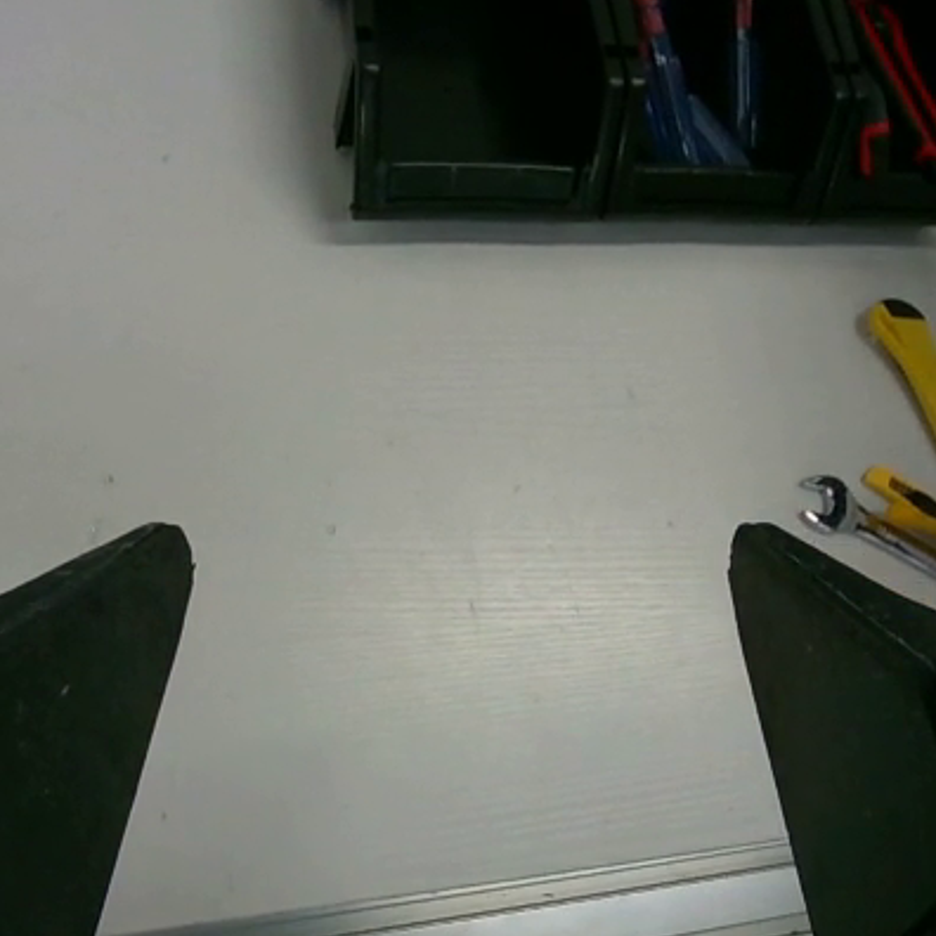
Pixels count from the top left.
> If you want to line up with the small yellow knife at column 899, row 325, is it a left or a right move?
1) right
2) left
1
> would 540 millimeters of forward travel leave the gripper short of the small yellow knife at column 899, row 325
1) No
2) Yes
1
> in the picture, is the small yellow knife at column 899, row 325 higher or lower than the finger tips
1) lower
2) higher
2
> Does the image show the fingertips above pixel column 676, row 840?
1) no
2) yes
2
